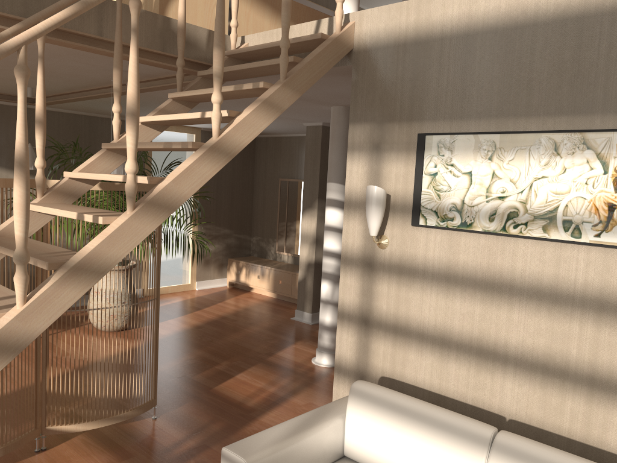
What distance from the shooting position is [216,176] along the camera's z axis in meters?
8.10

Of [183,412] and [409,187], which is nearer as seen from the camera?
[409,187]

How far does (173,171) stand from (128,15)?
4.60 ft

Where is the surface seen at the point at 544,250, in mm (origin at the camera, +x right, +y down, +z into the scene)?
(1068, 86, 2418)

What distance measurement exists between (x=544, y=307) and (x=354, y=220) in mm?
1151

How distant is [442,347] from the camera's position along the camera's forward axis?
9.12 ft

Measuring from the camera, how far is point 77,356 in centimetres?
490

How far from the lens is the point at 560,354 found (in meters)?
2.39

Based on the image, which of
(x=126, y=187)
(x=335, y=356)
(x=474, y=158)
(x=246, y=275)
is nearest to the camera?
(x=126, y=187)

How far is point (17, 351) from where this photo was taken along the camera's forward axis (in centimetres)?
190

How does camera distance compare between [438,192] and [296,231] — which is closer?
[438,192]

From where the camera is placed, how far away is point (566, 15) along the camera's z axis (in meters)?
2.32

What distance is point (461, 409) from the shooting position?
272 centimetres

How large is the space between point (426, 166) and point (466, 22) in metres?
0.73

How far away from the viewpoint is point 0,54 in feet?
5.84

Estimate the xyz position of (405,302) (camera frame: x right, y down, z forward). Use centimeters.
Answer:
(53, 39, 292)

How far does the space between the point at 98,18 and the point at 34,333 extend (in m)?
1.96

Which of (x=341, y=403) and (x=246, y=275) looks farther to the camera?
(x=246, y=275)

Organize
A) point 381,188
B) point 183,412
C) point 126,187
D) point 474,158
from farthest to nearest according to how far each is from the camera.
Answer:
point 183,412 → point 381,188 → point 474,158 → point 126,187

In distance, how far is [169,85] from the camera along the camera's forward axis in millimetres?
4207

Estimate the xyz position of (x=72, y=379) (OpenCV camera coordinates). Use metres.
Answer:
(-1.93, 1.21, 4.36)

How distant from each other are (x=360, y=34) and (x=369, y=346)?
1.80 meters

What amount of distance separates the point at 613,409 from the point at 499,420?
519 mm
